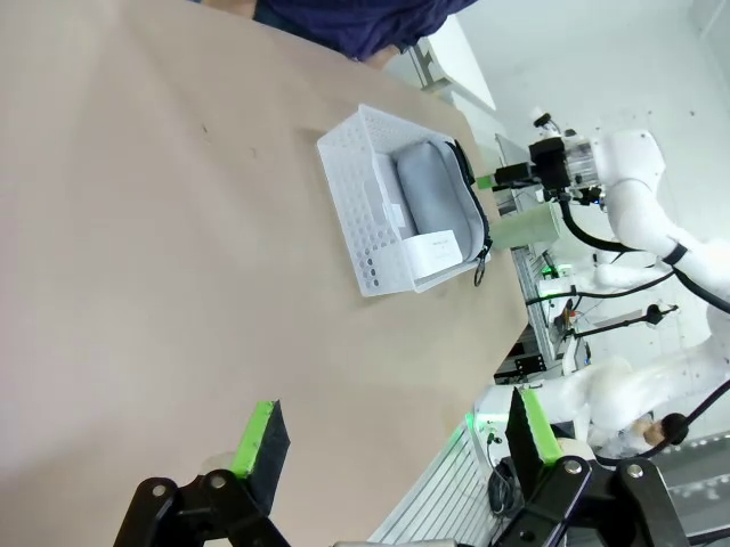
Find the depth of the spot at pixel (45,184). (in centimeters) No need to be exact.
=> Estimated at 21 cm.
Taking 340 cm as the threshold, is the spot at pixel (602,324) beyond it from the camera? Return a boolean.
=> False
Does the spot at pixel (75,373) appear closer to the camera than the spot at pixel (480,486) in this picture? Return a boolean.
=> True
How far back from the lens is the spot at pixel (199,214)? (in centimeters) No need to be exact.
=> I'd estimate 32 cm.
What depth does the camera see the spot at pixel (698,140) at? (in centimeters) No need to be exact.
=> 193 cm.
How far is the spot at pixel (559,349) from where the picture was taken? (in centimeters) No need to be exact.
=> That's 197 cm.
